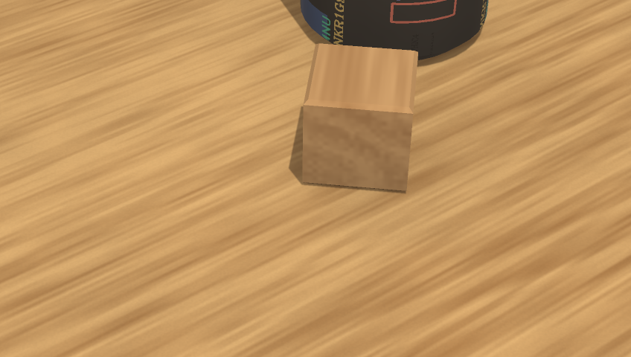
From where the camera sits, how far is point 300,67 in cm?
43.3

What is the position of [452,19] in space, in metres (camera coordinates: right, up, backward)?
(0.049, 0.057, -0.424)

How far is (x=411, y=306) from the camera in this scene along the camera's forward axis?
1.122 feet

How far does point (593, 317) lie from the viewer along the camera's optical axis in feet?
1.115

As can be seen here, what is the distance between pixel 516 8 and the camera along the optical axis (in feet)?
1.530

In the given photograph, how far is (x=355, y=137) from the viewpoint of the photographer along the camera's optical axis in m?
0.367

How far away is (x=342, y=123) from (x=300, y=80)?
0.218ft

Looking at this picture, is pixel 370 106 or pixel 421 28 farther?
pixel 421 28

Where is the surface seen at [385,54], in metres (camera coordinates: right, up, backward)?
(0.022, 0.040, -0.381)

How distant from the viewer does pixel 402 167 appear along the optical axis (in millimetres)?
373

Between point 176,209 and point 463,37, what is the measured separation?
130 millimetres

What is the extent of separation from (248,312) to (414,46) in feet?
0.437

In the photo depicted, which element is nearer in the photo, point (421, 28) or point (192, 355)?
point (192, 355)

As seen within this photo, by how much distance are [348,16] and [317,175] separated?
7.3 cm

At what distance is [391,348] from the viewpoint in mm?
329

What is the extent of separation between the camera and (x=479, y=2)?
43.2 centimetres

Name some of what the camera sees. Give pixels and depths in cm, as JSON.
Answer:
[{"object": "block", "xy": [359, 117], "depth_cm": 36.2}]

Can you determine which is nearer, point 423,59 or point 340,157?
point 340,157
